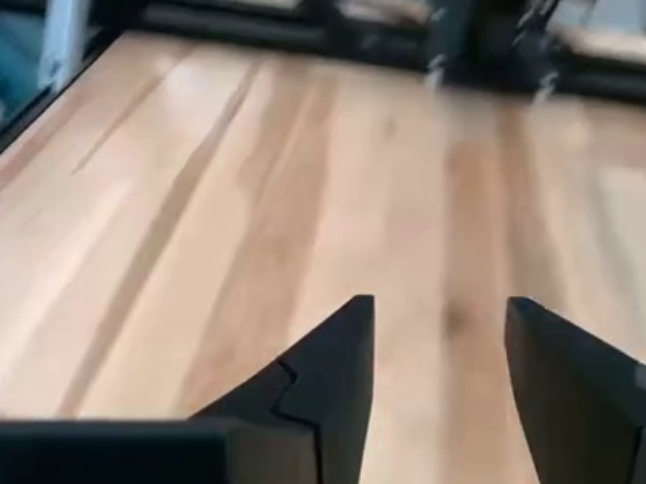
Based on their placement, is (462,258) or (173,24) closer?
(462,258)

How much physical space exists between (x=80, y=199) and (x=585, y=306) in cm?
34.0

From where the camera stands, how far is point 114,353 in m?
0.291

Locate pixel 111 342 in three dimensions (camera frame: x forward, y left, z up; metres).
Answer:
(0.296, 0.112, -0.053)

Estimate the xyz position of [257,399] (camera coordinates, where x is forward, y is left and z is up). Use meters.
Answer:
(0.066, 0.008, -0.019)

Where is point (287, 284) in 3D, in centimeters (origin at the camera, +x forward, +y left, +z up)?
(32.4, 2.0, -2.6)

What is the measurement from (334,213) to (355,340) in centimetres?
28.7

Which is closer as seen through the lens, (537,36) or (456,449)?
(456,449)

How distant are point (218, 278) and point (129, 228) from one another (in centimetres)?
7.3

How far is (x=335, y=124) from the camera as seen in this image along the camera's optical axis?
0.440m

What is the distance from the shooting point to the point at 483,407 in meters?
0.270

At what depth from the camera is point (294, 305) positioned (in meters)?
0.313

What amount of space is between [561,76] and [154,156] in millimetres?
381

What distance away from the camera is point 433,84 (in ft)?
1.583

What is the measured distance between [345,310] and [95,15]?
52.2 centimetres

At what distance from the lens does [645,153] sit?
42.8 centimetres

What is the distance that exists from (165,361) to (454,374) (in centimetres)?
15.5

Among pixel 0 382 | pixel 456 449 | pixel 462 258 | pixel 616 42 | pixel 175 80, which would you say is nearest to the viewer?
pixel 456 449

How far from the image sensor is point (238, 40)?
0.517 metres

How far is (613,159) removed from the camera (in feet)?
1.376

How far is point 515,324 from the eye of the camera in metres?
0.092

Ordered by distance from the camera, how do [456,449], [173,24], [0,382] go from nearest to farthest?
[456,449] → [0,382] → [173,24]

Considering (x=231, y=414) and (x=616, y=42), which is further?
(x=616, y=42)
